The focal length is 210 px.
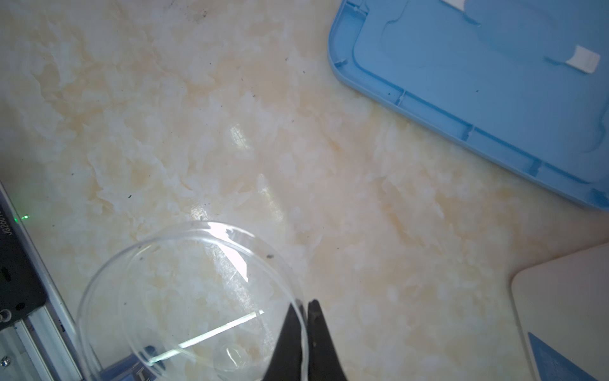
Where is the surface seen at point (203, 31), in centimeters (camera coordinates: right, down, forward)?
(-10.5, -15.8, 22.5)

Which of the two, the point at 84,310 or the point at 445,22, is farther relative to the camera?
the point at 84,310

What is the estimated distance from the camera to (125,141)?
22.9 cm

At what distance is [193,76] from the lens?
8.91 inches

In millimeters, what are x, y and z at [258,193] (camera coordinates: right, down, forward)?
(-47, 2, 226)

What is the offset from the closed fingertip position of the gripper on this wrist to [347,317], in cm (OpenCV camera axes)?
(4.8, 7.4, 13.1)

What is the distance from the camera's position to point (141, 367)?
216 mm

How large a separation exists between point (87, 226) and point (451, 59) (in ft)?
1.36

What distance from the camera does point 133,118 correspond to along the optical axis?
228 mm

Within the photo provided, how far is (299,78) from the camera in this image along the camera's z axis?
0.733 feet

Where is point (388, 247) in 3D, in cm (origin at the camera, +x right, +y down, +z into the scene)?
(8.9, 5.5, 22.4)

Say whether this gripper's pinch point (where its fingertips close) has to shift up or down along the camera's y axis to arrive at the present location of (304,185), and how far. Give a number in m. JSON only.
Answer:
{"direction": "up", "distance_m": 0.056}

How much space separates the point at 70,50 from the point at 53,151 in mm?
104

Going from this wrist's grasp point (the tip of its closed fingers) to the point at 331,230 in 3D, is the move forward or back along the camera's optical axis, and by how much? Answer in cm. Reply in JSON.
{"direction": "forward", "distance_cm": 13.1}

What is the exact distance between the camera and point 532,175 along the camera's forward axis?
20.9 cm

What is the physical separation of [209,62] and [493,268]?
1.177 feet

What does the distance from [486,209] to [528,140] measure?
0.243 ft

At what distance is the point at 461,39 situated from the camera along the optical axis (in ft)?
0.70

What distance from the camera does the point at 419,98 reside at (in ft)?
0.70

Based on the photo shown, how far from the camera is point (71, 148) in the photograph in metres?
0.23

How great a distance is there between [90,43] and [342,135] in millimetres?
285

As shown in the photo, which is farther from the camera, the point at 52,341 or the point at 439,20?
the point at 52,341

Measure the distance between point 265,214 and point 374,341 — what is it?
0.561ft

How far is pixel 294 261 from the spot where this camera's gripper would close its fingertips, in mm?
134
